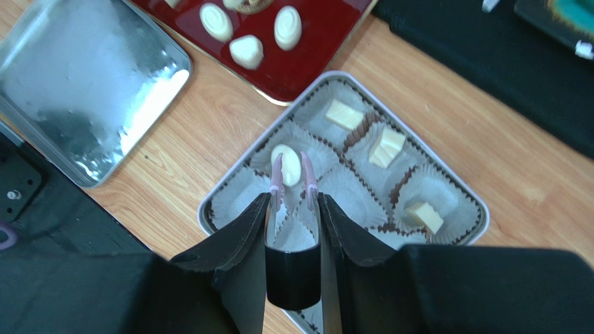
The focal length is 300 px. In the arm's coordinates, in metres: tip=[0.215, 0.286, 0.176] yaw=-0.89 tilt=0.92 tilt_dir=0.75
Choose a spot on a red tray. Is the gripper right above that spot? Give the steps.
Red tray: at (289, 68)
Spot straight below the gripper: (307, 187)
Offset right in the image ~ -0.017 m
Offset up in the image ~ 0.121 m
Image right, in the arm's axes = (cos(yaw), sin(yaw)) = (cos(-0.89), sin(-0.89)) = (0.629, -0.777)
Image up, in the arm's axes = (-sin(yaw), cos(yaw)) = (0.777, 0.629)
Move = offset right * image right + offset up * image up = -0.017 * (0.629, -0.777) + 0.121 * (0.777, 0.629) = (0.083, 0.089) m
Goal = tip + move = (0.215, 0.286) + (0.083, 0.089) = (0.298, 0.375) m
Distance to move = sqrt(0.083**2 + 0.089**2) = 0.122 m
Lined up (within 0.02 m)? 0.122 >= 0.02, so no
